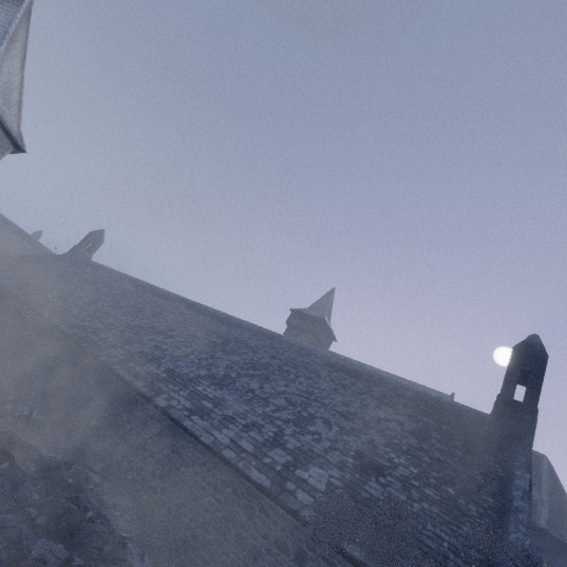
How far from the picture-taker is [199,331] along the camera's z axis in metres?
20.2

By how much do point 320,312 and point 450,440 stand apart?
76.3ft

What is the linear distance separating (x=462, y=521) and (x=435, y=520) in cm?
73

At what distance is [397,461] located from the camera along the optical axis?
10798mm

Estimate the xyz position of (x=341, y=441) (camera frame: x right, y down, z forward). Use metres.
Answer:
(1.94, 5.32, 11.48)

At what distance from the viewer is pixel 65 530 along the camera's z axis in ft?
22.6

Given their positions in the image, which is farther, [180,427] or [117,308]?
[117,308]

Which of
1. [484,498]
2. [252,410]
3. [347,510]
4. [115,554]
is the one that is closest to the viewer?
[115,554]

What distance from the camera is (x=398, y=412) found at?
13.5m

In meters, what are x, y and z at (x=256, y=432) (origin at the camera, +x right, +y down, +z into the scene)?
(-0.94, 5.05, 11.57)

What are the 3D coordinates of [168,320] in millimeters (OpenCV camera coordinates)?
(-7344, 2356, 21560)

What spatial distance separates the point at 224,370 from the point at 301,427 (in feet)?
16.3

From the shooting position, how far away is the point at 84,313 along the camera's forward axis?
21146mm

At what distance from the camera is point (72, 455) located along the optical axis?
11686 mm

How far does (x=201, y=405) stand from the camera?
41.8ft

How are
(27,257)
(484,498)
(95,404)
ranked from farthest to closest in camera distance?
(27,257), (95,404), (484,498)

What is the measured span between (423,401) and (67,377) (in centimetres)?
1619

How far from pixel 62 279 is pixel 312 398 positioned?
2469cm

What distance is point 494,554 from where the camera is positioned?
26.0 ft

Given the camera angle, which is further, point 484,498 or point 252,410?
point 252,410

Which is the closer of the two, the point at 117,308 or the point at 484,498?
the point at 484,498

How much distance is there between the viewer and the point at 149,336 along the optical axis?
60.8ft

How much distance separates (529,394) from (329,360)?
846 cm
